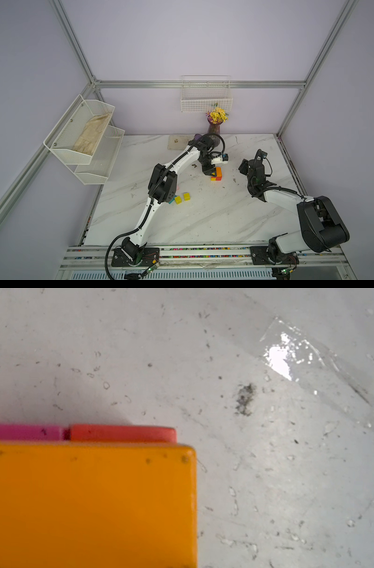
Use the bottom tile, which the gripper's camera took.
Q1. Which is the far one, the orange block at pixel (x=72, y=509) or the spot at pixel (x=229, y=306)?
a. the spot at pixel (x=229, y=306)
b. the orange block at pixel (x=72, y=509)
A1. a

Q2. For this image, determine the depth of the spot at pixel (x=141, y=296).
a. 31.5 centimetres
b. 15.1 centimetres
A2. b

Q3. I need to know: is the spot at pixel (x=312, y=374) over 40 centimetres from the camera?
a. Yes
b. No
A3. b

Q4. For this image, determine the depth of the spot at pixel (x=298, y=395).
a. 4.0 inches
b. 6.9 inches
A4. b

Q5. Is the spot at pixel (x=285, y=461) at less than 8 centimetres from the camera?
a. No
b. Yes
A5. a

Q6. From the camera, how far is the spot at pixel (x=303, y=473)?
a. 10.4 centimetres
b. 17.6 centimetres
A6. b

